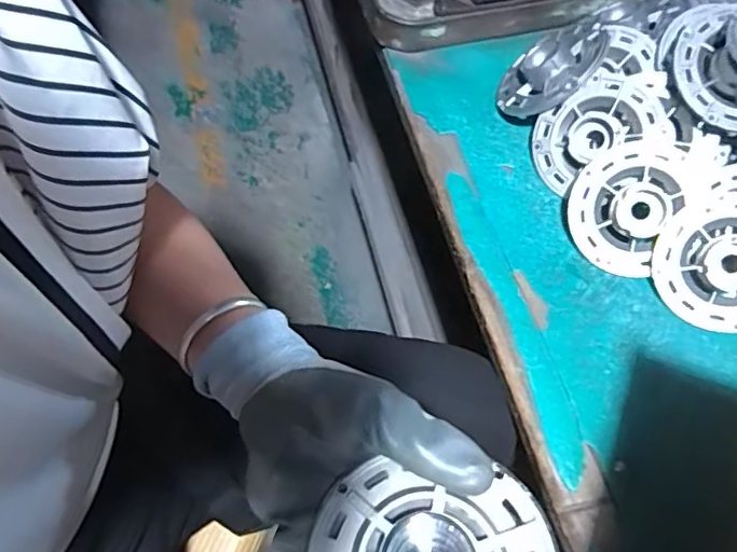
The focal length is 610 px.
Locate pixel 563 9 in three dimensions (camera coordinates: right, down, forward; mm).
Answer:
(204, -279, 634)

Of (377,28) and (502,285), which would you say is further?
(377,28)

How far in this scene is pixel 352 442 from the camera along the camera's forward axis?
0.287 metres

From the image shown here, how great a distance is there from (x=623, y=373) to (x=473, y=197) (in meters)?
0.199

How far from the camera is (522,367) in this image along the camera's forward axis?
48.6cm

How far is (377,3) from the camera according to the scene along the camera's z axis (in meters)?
0.614

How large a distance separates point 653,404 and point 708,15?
332 millimetres

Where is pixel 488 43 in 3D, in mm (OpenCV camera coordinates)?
(127, -246, 641)

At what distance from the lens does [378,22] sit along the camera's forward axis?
61.7cm

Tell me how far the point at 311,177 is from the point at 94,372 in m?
1.116

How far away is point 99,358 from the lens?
0.323 m

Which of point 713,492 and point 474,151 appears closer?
point 713,492

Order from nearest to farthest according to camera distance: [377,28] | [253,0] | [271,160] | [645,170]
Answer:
[645,170]
[377,28]
[271,160]
[253,0]

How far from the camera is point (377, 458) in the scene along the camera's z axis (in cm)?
29.5

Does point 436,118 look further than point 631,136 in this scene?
Yes

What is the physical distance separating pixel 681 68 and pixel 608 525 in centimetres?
37.8

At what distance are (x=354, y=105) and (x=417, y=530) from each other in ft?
3.371

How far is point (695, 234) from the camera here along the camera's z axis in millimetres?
500

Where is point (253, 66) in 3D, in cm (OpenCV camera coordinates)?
(-29.9, -54.3, 156.7)

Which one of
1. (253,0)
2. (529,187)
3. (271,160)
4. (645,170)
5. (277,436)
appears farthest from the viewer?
(253,0)

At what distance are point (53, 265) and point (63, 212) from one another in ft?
0.083

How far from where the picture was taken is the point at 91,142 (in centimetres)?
25.0

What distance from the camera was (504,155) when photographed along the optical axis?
0.579m
